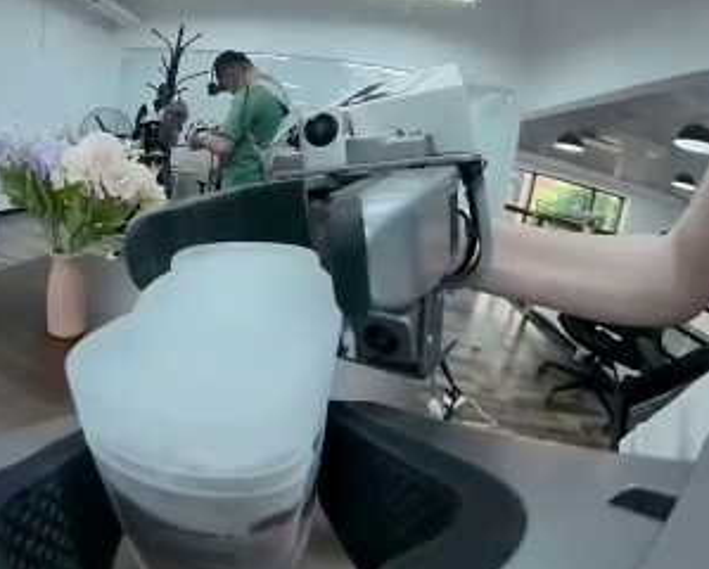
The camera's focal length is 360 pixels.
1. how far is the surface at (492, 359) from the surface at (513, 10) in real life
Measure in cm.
420.6
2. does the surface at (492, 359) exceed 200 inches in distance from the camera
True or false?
false
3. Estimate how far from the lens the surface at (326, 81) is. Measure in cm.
406.2
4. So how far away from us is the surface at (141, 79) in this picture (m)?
3.724
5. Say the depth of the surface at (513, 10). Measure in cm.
395.2
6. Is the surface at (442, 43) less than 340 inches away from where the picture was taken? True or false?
true
